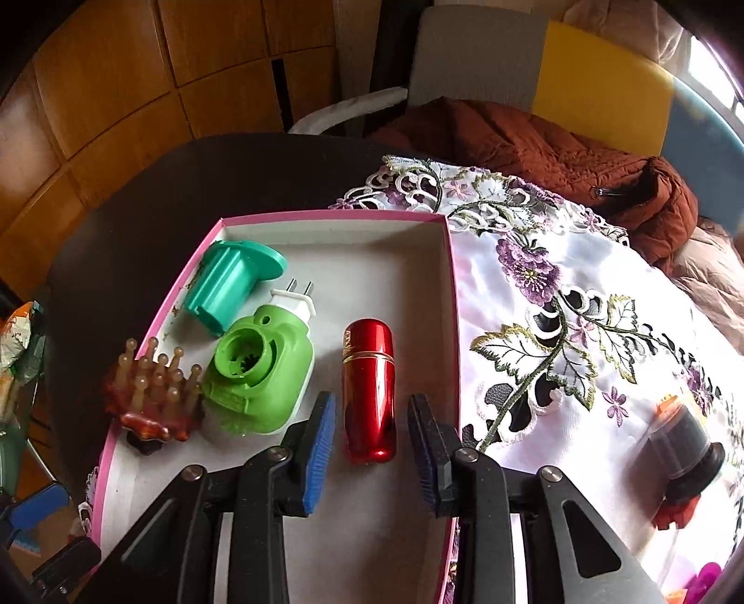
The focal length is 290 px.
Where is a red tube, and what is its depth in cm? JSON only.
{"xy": [368, 382], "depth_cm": 12.8}
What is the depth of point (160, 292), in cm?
21.3
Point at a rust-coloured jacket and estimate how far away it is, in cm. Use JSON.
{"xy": [497, 137], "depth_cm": 41.7}
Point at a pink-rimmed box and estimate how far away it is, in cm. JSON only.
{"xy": [373, 541], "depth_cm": 10.7}
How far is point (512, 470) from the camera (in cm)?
7.5
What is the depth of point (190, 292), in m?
0.159
